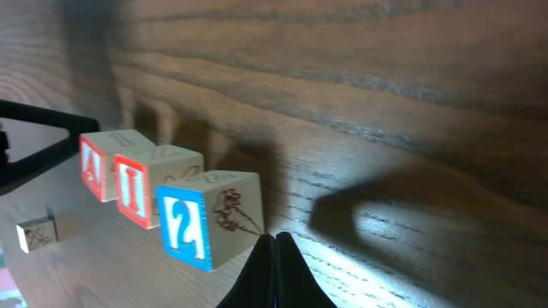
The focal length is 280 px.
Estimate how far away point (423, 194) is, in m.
0.078
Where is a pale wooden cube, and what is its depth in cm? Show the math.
Location: (104, 144)
Edges: (85, 183), (125, 130)
Size in pixels = √((125 − 85)² + (183 − 130)²) = 66 px
Physical size ≈ 3.7 cm
Distance = focal length × physical size ÷ size in pixels = 280 × 3.7 ÷ 66 = 15.7 cm
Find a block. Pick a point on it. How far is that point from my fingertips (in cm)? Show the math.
Where the fingertips would meet: pixel (270, 254), depth ≈ 9.5 cm
Block: pixel (210, 204), depth ≈ 9.5 cm
Ahead = object depth − fingertip depth = 9.5 − 9.5 = 0.0 cm
Right of the fingertips ≈ -2.1 cm
Down from the fingertips ≈ -1.7 cm
Distance = √(ahead² + right² + down²) = √(0.0² + (-2.1)² + (-1.7)²) = 2.7 cm
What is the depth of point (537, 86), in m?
0.061
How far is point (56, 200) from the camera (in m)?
0.315
